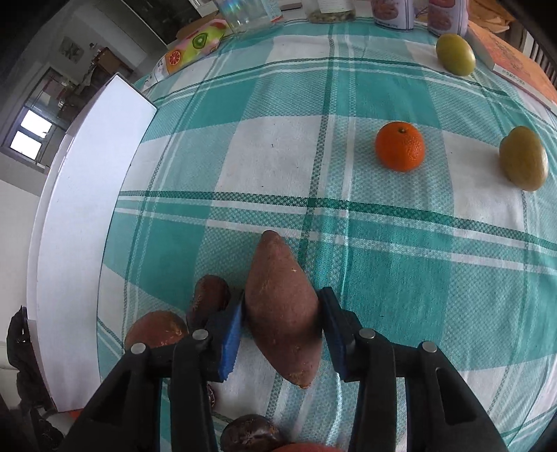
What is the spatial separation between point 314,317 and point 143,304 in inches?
6.65

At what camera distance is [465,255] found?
0.100 m

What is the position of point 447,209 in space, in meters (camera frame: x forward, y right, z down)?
(0.109, 0.108, -0.020)

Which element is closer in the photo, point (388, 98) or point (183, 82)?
point (388, 98)

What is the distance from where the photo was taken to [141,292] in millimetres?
174

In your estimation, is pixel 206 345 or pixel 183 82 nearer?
pixel 206 345

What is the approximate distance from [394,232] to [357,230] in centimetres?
2.4

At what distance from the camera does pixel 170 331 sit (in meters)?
0.120

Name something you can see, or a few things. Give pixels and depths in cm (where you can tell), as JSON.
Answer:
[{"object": "book", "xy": [515, 66]}, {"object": "brown sweet potato", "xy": [284, 306], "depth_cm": 9.6}]

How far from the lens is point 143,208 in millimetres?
198

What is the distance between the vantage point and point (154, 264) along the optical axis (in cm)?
17.4

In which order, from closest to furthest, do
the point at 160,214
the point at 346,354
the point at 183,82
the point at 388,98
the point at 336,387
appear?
1. the point at 346,354
2. the point at 336,387
3. the point at 388,98
4. the point at 160,214
5. the point at 183,82

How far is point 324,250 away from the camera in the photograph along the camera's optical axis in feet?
0.425

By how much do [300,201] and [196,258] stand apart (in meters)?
0.091

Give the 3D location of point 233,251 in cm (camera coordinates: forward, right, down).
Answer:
(14.9, -3.4, 0.8)

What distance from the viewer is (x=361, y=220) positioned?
12.6 centimetres

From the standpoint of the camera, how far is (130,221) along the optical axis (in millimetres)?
203

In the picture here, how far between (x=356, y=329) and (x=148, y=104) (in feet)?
1.204
